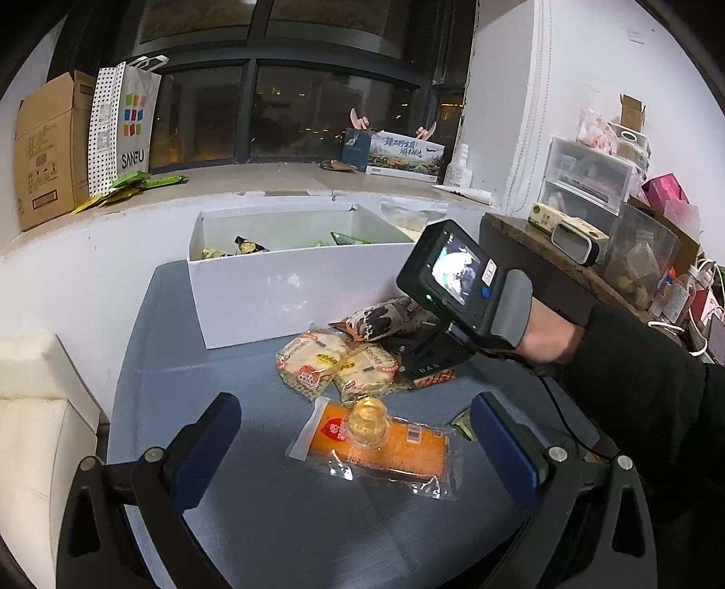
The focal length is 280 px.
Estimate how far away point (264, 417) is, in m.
0.25
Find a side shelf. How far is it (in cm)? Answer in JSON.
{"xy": [544, 254], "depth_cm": 55.9}
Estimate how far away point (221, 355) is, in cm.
30.3
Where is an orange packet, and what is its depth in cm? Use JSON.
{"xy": [385, 446], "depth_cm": 22.9}
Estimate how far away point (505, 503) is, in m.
0.19
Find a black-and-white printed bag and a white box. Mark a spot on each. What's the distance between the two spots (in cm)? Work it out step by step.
Black-and-white printed bag: pixel (390, 317), depth ~ 33.4 cm
White box: pixel (272, 295), depth ~ 30.4 cm
Offset in the image plane ~ 13.7 cm
Depth offset = 33.4 - 30.4 = 3.0 cm
Total distance = sqrt(offset in the image plane**2 + depth offset**2) = sqrt(13.7**2 + 3.0**2) = 14.0 cm
